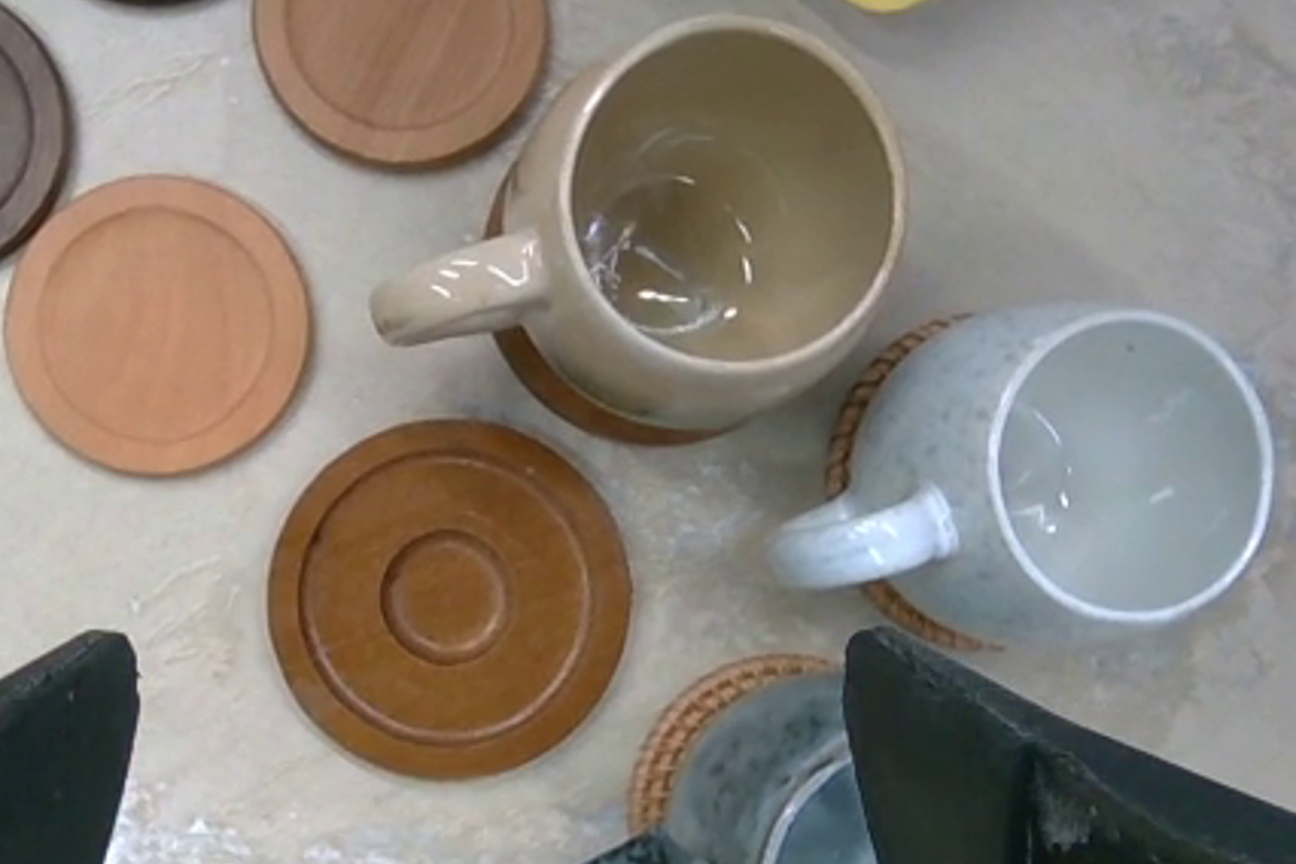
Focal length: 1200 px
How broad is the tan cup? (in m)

0.102 metres

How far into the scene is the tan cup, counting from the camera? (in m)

0.367 metres

